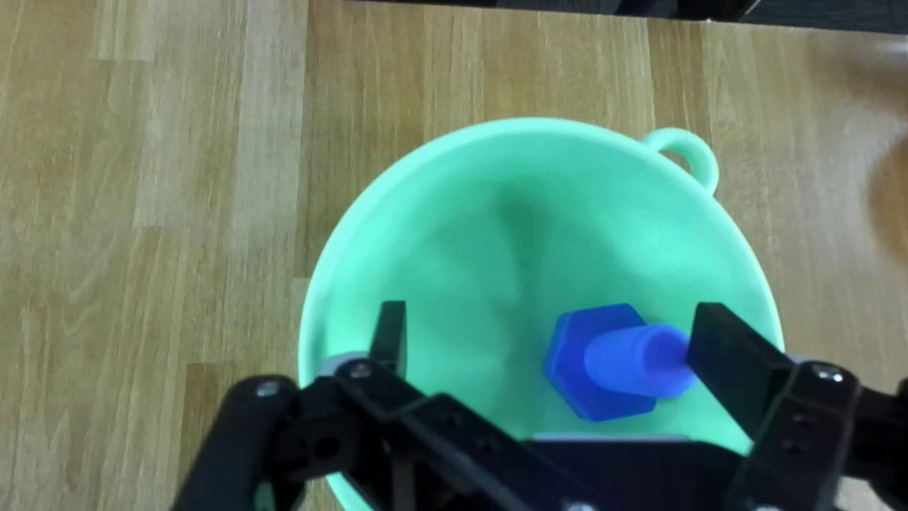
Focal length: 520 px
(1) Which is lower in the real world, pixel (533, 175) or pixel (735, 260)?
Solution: pixel (533, 175)
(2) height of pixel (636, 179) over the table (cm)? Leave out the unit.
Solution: 5
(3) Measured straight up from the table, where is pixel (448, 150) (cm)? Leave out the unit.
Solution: 5
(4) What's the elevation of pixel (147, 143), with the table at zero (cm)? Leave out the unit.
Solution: 0
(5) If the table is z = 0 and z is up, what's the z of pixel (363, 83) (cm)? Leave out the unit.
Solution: 0
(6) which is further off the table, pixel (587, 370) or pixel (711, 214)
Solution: pixel (711, 214)
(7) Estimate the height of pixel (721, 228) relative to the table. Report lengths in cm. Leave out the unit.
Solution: 6
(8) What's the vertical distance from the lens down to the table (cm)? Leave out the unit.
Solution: 22
